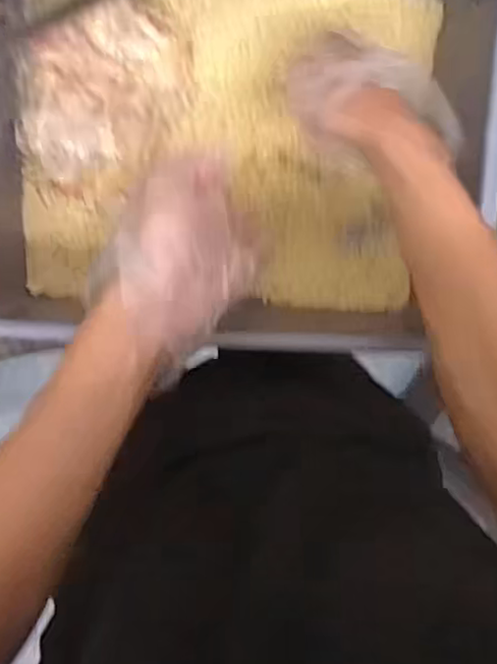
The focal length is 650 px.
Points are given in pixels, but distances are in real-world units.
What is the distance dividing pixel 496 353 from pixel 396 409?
0.491 ft

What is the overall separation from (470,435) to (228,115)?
309 mm

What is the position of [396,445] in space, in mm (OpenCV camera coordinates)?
(121, 93, 538)

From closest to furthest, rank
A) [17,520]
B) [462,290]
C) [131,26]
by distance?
[17,520] → [462,290] → [131,26]

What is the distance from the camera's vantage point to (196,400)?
1.727ft

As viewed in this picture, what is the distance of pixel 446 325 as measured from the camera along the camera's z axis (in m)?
0.423

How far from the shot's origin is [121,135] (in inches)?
20.41

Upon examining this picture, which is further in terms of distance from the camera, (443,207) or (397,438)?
(397,438)

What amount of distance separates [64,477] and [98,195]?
256mm

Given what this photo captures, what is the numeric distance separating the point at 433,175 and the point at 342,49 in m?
0.125

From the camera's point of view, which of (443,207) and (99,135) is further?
(99,135)

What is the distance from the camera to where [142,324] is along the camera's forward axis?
37.9cm

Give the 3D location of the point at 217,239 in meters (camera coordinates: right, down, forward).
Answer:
(-0.019, -0.055, 0.394)

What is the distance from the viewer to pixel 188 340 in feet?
1.293

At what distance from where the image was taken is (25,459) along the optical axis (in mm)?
370

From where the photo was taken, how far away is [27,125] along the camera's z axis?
0.514m

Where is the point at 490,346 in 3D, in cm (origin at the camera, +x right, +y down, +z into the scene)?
(14.9, 0.9, 40.8)

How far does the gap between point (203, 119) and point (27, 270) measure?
0.654 ft

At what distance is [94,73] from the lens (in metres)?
0.507

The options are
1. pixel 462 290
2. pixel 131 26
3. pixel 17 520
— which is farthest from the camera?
pixel 131 26

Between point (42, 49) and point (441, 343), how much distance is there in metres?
0.367

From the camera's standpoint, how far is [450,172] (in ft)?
1.378

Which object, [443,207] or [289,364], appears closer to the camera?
[443,207]
